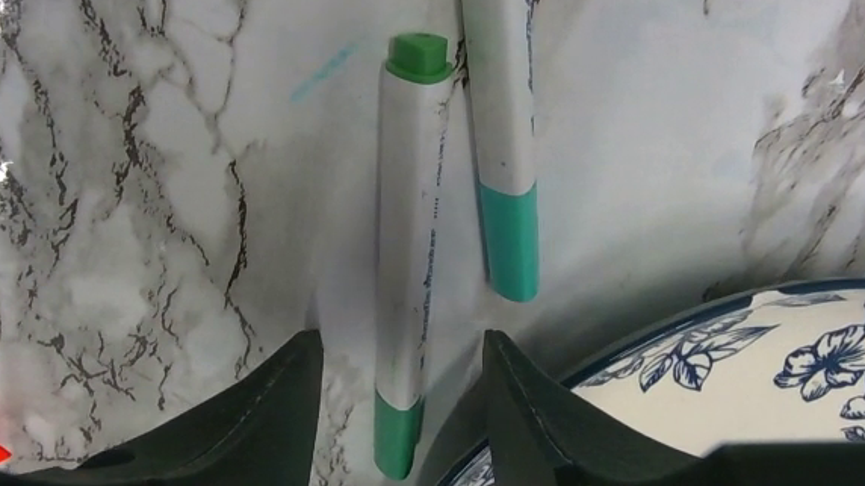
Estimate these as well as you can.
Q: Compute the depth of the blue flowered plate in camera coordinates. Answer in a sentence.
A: The camera is 7.2 inches from the blue flowered plate.
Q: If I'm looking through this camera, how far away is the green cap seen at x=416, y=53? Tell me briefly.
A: About 4.4 inches from the camera.
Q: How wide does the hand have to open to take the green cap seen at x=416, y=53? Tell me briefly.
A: Looks like 0.5 inches.
